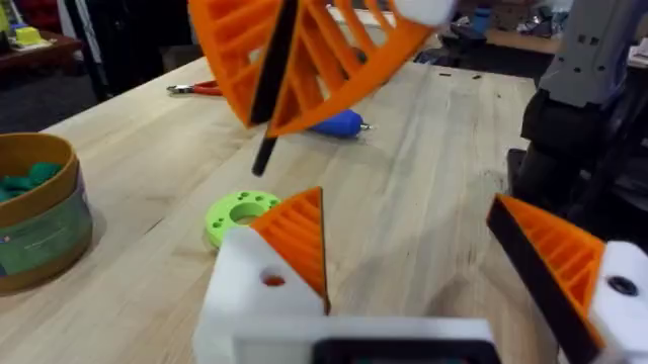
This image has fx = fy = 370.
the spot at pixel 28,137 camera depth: 376 millimetres
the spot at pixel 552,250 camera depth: 167 millimetres
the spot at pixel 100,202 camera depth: 443 millimetres
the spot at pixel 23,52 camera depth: 1226 millimetres
